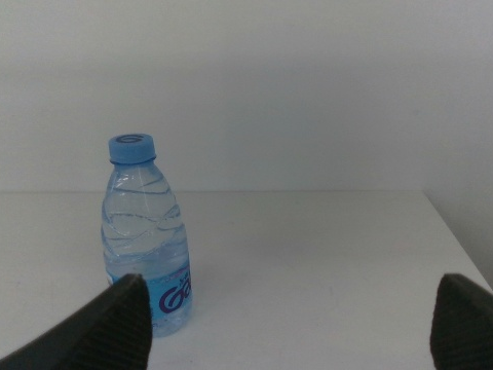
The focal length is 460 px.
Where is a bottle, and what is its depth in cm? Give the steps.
Location: (143, 230)
Opposite edges: (132, 133), (155, 336)
Size in pixels = √((155 − 132)² + (336 − 133)²) = 204 px
Real size ≈ 16.2 cm
Depth = focal length × real size / size in pixels = 460 × 16.2 / 204 = 36.5 cm
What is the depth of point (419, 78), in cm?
58.3
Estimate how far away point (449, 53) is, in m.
0.570
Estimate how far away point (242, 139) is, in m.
0.617
